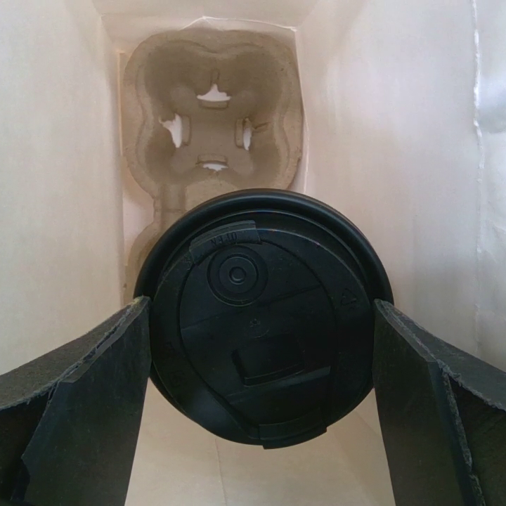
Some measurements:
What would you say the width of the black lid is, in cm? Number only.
7.5
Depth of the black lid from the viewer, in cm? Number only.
13.7
